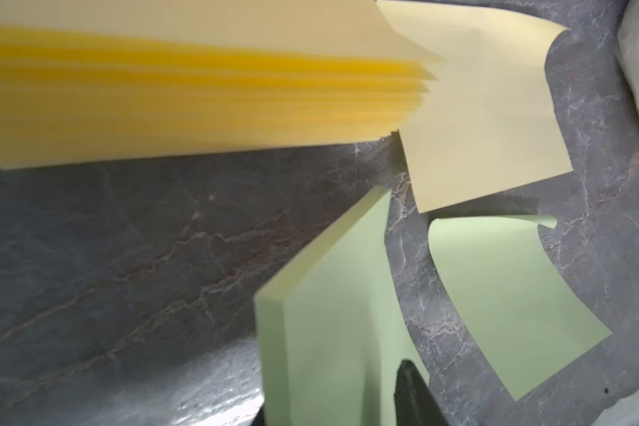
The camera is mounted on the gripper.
Question: would 0.2 m of forward travel leave the gripper short of the thin yellow paper located at (483, 140)
Write 1 for yes and 0 for no.
Answer: 0

Question: how much sideways and how much vertical for the gripper to target the thin yellow paper located at (483, 140)
Answer in metres. No need to be exact. Answer in a sentence.
Answer: Relative to where the gripper currently aims, the thin yellow paper located at (483, 140) lies 0.06 m to the right and 0.04 m up.

